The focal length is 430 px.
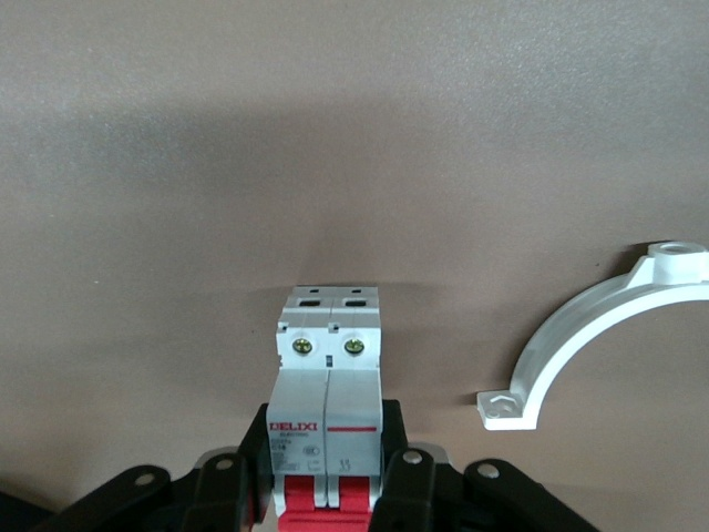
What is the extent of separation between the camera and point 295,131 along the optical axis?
0.163 meters

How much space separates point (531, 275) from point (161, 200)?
0.156 m

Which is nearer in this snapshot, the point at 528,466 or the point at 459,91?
the point at 459,91

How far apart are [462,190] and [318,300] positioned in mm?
71

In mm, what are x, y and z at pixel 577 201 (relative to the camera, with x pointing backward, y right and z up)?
(-167, 86, 26)

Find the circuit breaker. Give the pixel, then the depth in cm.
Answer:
(330,410), 13.4 cm

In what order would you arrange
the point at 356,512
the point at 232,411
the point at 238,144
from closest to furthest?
the point at 356,512 < the point at 238,144 < the point at 232,411

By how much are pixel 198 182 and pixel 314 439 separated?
0.355ft

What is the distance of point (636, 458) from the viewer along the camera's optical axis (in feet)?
0.685

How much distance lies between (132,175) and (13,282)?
0.080 m

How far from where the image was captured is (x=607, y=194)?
16.5 centimetres

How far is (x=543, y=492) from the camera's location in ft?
0.327

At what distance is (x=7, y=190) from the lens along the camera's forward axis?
17.7 cm

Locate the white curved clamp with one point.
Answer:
(587, 331)

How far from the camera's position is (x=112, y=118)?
0.540 feet

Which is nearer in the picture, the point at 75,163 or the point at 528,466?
the point at 75,163

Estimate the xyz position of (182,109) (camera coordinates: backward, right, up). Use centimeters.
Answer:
(-16.2, -6.7, 6.0)

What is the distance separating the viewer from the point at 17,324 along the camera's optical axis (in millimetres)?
199

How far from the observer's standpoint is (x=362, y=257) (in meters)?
0.179
